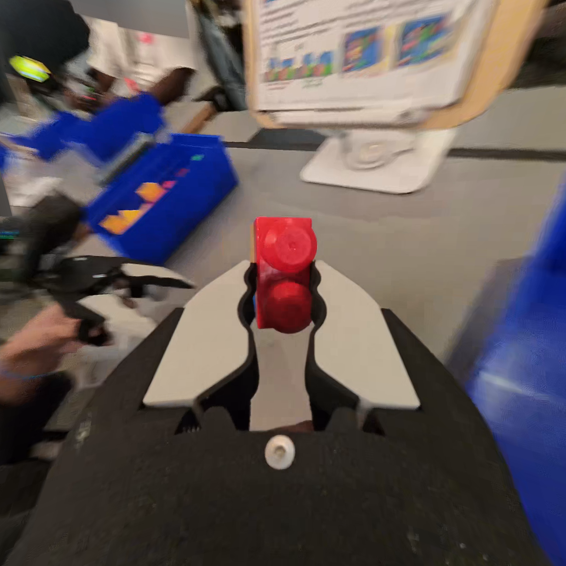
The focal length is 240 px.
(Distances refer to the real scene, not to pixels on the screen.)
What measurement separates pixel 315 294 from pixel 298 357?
0.727 feet

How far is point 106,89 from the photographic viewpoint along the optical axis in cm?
133.6

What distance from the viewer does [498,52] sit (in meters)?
0.22

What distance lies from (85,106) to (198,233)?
101.9 cm

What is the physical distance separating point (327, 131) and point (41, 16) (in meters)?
3.92

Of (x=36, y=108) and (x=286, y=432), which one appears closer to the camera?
(x=286, y=432)

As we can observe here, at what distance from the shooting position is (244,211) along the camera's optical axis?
1.636 ft

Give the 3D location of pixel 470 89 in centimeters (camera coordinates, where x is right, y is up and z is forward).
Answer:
(18.3, 18.8, 23.8)

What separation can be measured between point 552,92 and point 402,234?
13.64 inches

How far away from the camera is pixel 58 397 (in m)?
0.44

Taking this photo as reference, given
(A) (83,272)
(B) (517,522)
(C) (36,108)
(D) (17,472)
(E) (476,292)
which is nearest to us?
(B) (517,522)

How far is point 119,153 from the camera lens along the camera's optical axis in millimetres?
767

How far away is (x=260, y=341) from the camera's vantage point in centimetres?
33.4

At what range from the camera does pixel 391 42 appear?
25.9cm

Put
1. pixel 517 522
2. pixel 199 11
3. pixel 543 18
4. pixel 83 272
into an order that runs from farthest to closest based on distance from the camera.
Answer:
pixel 543 18 > pixel 199 11 > pixel 83 272 > pixel 517 522

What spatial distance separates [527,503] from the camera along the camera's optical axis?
185mm

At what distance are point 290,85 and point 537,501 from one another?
1.663 feet

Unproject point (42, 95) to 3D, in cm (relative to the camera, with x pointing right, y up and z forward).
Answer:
(-266.5, 207.9, 271.8)

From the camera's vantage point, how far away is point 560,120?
352 mm

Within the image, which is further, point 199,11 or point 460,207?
point 199,11

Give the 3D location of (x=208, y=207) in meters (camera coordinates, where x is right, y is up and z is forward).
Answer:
(-0.160, 0.162, 0.527)

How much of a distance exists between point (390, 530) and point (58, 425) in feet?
2.88

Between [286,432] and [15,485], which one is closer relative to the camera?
[286,432]
